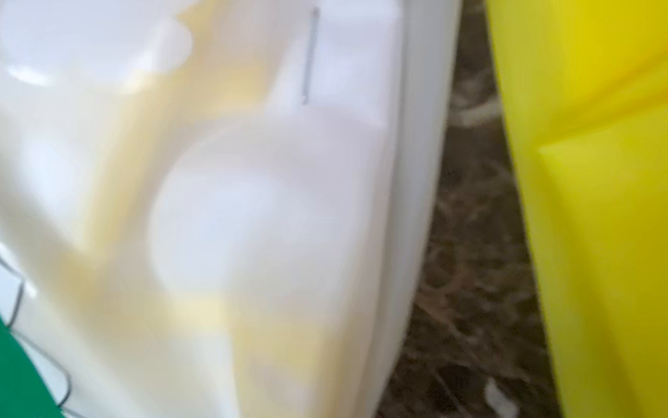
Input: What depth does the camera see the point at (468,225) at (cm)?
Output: 9.6
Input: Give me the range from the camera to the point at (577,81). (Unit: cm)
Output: 7.7
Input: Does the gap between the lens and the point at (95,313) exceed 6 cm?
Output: yep
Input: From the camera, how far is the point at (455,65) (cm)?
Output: 9.3
